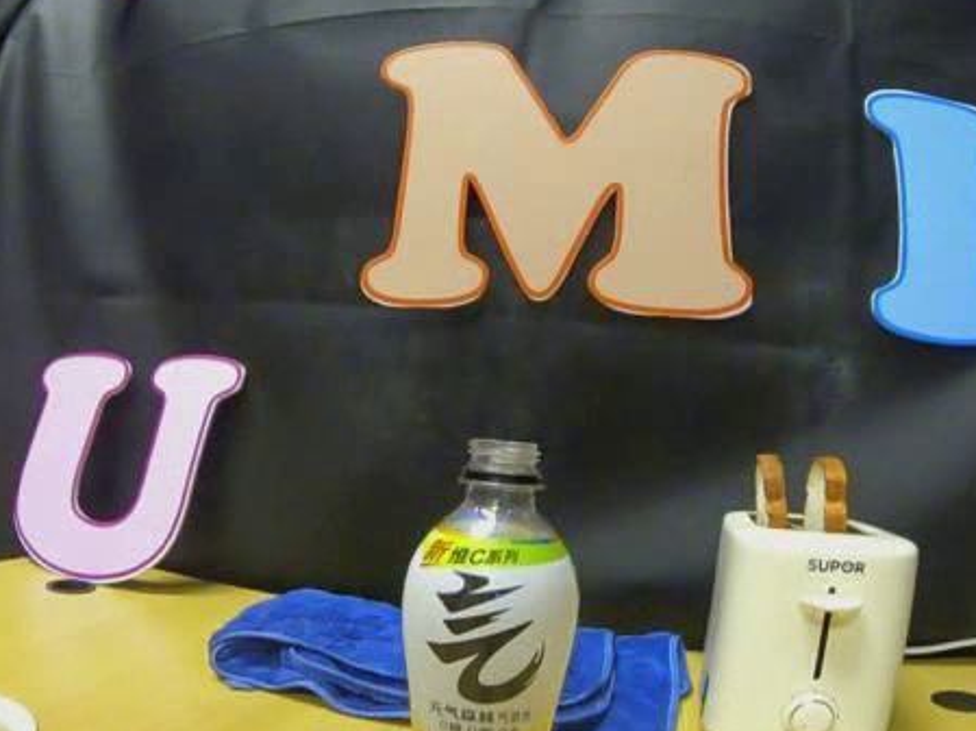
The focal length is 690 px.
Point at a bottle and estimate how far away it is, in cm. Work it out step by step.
Pixel: (494, 577)
Opposite edges: (407, 664), (566, 669)
Size in pixels = √((566 − 407)² + (669 − 664)²) = 159 px
Physical size ≈ 5.1 cm
Depth = focal length × physical size / size in pixels = 690 × 5.1 / 159 = 22.1 cm
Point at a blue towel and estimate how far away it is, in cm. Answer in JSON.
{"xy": [311, 642], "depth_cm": 42.4}
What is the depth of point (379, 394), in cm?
64.9
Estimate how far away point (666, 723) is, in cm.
40.7
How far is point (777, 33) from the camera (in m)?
0.578
